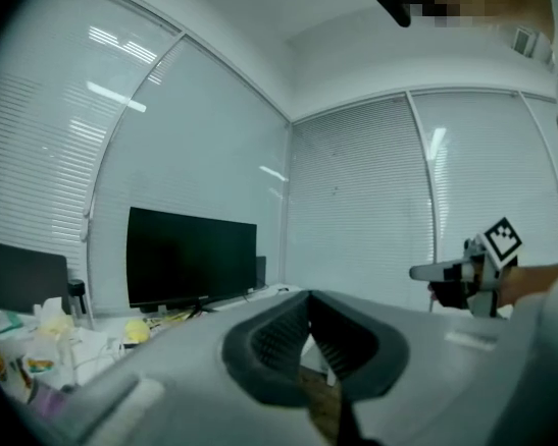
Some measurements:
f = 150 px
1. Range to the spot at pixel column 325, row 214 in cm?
It's 111.6 cm away.
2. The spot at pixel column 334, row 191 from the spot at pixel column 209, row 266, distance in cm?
roughly 94.5 cm
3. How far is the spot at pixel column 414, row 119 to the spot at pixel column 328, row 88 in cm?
88.6 cm
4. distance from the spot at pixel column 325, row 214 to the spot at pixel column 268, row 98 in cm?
Estimated: 113.9 cm.
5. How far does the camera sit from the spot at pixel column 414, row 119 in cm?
The camera is 72.0 cm from the spot at pixel column 414, row 119.
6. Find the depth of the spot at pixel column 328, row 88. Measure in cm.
I'd estimate 115.6 cm.
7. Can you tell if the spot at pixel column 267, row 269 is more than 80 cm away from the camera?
Yes
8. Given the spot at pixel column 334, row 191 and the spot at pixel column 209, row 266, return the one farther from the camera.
The spot at pixel column 334, row 191, by depth.
